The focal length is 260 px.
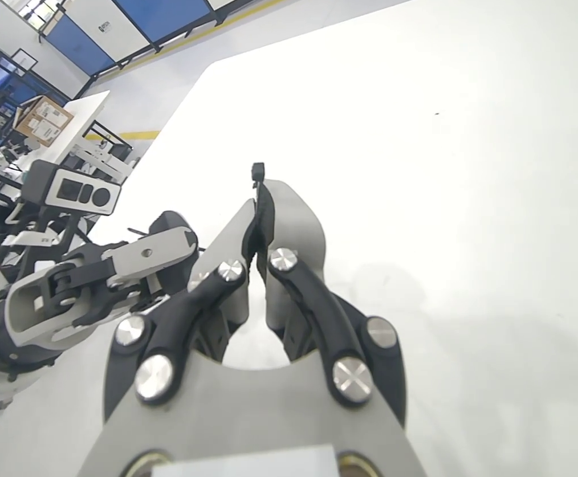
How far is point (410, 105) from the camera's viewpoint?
27.4cm

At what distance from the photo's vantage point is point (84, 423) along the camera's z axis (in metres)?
0.331

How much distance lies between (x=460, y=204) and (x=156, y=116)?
8.749 feet

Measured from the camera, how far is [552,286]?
178mm

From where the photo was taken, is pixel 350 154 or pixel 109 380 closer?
pixel 109 380

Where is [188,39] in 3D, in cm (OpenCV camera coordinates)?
(-116.3, -231.4, 252.9)

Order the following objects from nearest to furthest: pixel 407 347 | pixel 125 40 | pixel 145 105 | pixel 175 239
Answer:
pixel 175 239 → pixel 407 347 → pixel 145 105 → pixel 125 40

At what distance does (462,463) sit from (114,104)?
157.87 inches

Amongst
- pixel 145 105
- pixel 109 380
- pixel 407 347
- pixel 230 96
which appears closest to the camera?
pixel 109 380

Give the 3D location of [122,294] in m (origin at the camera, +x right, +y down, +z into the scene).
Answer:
(-0.102, 0.033, 0.156)

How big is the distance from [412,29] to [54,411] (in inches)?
27.96

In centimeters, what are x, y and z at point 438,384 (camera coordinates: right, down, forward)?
(9.6, 9.1, 18.9)

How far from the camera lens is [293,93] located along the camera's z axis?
37.1cm

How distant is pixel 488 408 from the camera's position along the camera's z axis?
0.174 meters

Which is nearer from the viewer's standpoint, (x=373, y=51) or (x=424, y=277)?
(x=424, y=277)

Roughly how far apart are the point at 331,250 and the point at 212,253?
0.178m

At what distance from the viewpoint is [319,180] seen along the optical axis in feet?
0.969

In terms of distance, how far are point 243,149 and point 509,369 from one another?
360 mm

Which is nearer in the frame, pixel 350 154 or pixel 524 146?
pixel 524 146

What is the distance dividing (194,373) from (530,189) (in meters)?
0.256

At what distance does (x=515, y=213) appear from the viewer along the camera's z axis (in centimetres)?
20.0

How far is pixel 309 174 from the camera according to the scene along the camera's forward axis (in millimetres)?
306

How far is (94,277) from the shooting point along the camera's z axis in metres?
0.144
